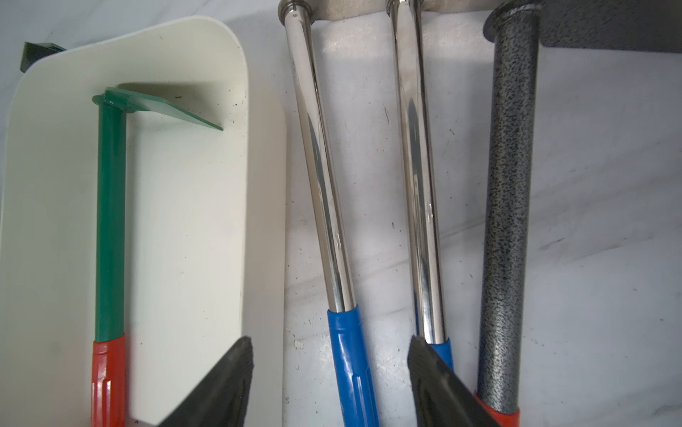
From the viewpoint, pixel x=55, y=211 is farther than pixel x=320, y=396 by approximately 4 cm.
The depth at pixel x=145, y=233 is 26 cm.
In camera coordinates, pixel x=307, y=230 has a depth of 21 cm.
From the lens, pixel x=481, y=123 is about 18 cm away.
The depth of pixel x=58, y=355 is 24 cm.
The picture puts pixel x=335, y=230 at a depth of 19 cm.
